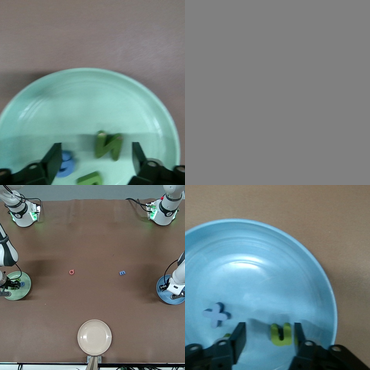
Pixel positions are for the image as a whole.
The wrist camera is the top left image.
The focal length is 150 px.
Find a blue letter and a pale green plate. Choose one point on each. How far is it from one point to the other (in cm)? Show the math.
Blue letter: pixel (65, 163), depth ≈ 17.2 cm
Pale green plate: pixel (83, 96), depth ≈ 16.5 cm
Difference across the image ≈ 8.0 cm
Depth difference = 17.2 − 16.5 = 0.7 cm
Total distance = √(difference across the image² + depth difference²) = √(8.0² + 0.7²) = 8.0 cm
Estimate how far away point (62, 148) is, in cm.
17.6
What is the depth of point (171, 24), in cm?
16.2
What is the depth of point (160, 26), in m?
0.161
